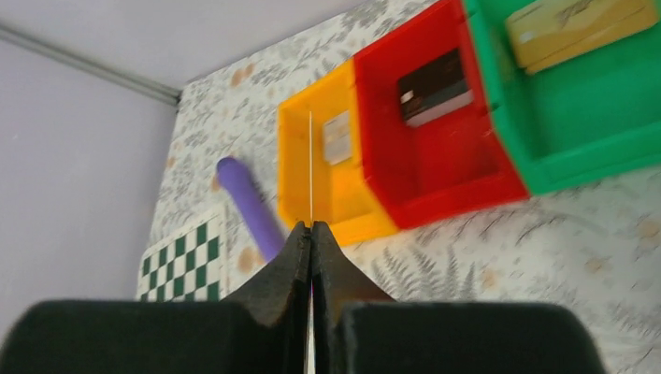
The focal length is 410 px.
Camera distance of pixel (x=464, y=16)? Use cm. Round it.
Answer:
33cm
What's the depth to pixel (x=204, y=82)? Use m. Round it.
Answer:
0.85m
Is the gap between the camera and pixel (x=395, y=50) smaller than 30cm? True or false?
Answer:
false
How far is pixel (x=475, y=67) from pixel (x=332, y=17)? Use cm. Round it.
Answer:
34cm
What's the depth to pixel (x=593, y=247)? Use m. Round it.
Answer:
0.30m
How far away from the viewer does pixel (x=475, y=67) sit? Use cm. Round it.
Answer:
31cm
